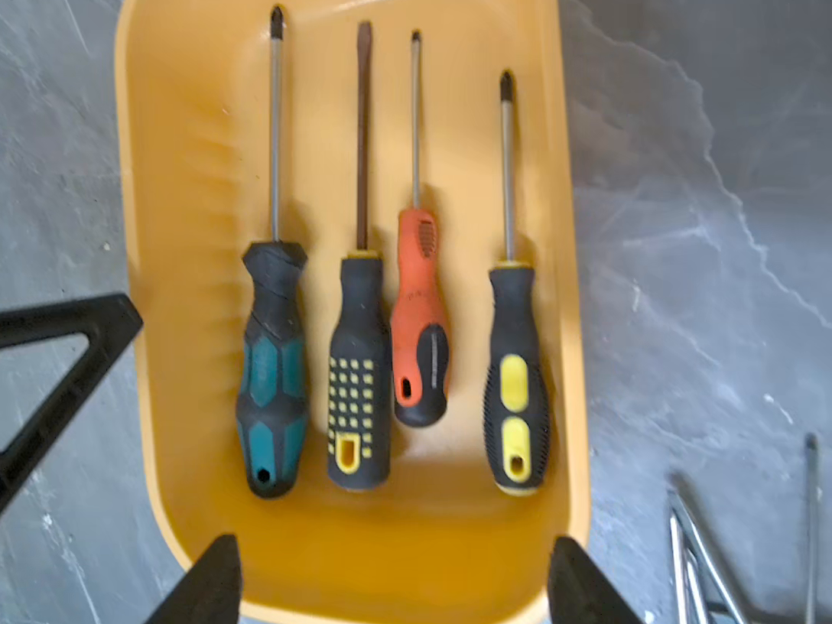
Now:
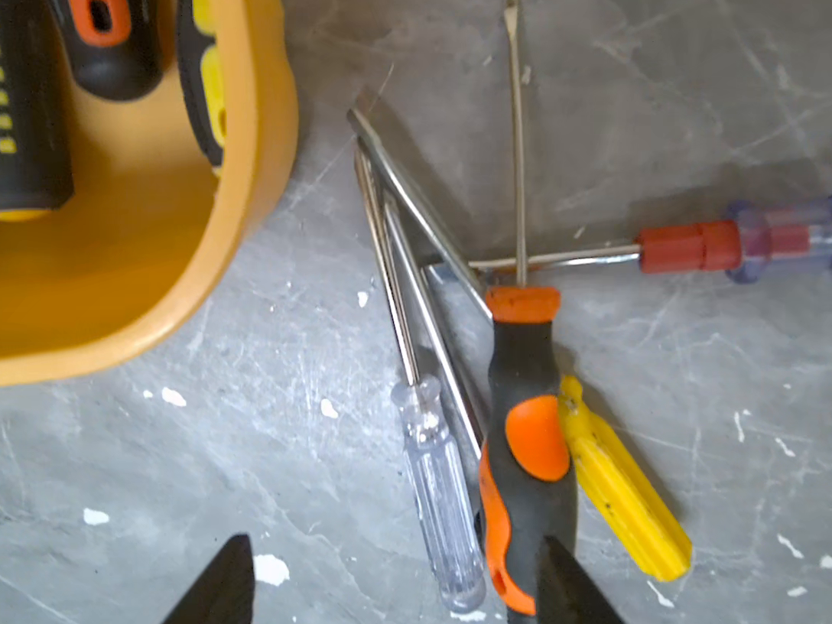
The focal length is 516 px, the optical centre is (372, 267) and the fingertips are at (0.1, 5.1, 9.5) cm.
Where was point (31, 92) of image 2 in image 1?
[382, 421]
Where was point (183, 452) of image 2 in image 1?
out of view
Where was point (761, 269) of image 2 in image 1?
out of view
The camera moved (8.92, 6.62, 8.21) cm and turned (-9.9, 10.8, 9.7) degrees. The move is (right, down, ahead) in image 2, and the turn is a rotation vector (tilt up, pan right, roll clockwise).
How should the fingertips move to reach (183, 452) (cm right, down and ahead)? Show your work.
Same point in image 1: out of view, so can't triangulate
Depth by eye ≈ 18.2 cm
Right of the camera ≈ -6.7 cm
Down from the camera ≈ 6.1 cm
From the fingertips = (right, down, depth) - fingertips = (-6.7, 6.1, 18.2) - (0.1, 5.1, 9.5) = (-6.8, 1.0, 8.7) cm
Between the fingers? no
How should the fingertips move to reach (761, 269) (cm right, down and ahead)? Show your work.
Same point in image 1: out of view, so can't triangulate
Depth by eye ≈ 13.1 cm
Right of the camera = (x - centre x) * depth / focal length = (761 - 372) * 13.1 / 516 = 9.9 cm
Down from the camera = (y - centre y) * depth / focal length = (269 - 267) * 13.1 / 516 = 0.1 cm
From the fingertips = (right, down, depth) - fingertips = (9.9, 0.1, 13.1) - (0.1, 5.1, 9.5) = (9.8, -5.0, 3.6) cm
Between the fingers? no
